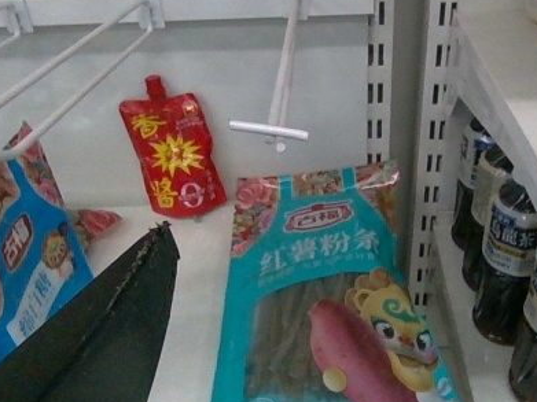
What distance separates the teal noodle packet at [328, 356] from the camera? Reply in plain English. The camera sees the teal noodle packet at [328, 356] at a depth of 44.4 cm.
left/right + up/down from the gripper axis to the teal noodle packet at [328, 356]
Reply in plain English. Relative to where the gripper currently aims, the teal noodle packet at [328, 356] lies 2.4 cm to the left and 31.4 cm down.
